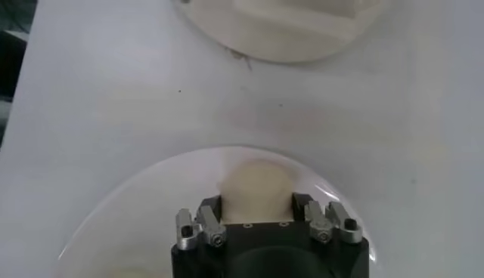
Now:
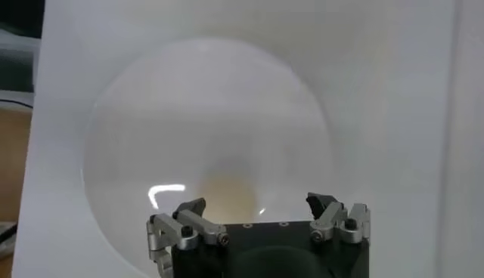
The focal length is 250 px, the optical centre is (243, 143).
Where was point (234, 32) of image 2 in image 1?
[248, 129]
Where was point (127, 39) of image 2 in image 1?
[111, 148]
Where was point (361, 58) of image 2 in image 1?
[401, 149]
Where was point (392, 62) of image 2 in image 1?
[438, 151]
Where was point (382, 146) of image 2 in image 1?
[440, 261]
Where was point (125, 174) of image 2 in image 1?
out of view
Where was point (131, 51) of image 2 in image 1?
[116, 163]
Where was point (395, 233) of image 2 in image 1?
out of view
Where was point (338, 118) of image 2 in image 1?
[382, 229]
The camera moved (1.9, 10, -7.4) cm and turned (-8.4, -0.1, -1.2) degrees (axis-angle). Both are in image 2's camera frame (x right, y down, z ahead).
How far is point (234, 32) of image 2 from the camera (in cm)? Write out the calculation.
Same point in image 1: (248, 129)
Lens distortion: small
Without the rotation = (248, 129) rotated by (8.4, 0.1, 1.2) degrees = (249, 92)
Parallax in y = 92 - 32 = 60 px
Pixels from centre = 92 - 143 = -51 px
Depth = (focal length * move down - pixels from centre * move ahead) / parallax = (250 * 10 - (-51) * (-7.4)) / 60 = (2500 - 377.4) / 60 = 2122.6 / 60 = 35.4 cm
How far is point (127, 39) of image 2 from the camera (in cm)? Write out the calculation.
Same point in image 1: (111, 148)
Lens distortion: small
Without the rotation = (111, 148) rotated by (8.4, 0.1, 1.2) degrees = (111, 108)
Parallax in y = 108 - 39 = 69 px
Pixels from centre = 108 - 143 = -35 px
Depth = (focal length * move down - pixels from centre * move ahead) / parallax = (250 * 10 - (-35) * (-7.4)) / 69 = (2500 - 259) / 69 = 2241 / 69 = 32.5 cm
